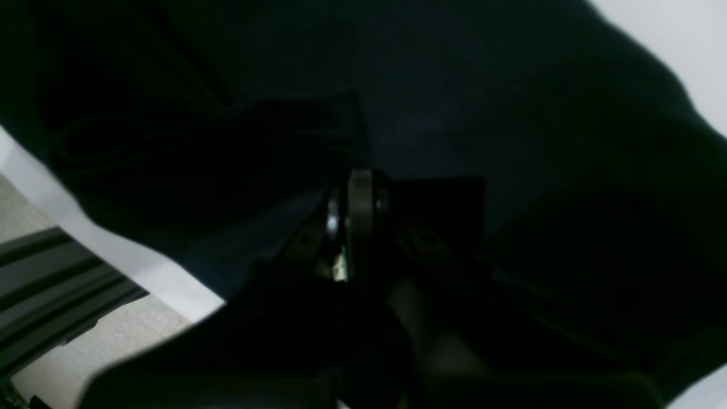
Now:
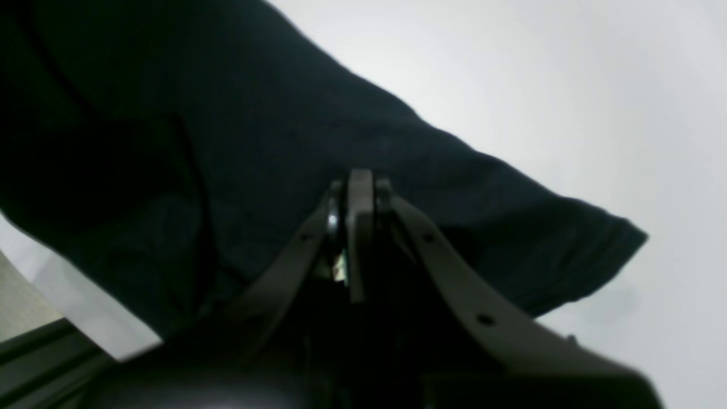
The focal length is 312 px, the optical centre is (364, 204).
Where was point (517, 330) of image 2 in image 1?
on the gripper
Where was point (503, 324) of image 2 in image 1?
on the gripper
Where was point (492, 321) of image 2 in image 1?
on the gripper
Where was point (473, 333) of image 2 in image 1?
on the gripper
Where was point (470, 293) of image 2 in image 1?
on the gripper
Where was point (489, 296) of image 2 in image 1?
on the gripper
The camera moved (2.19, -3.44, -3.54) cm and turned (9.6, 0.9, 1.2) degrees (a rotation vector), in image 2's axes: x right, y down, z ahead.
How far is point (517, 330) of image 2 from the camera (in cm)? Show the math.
In image 1: it moves with the camera, so can't triangulate
Depth by eye: about 5.4 cm
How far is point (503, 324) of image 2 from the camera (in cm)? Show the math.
In image 1: it moves with the camera, so can't triangulate
Depth by eye: about 5.6 cm
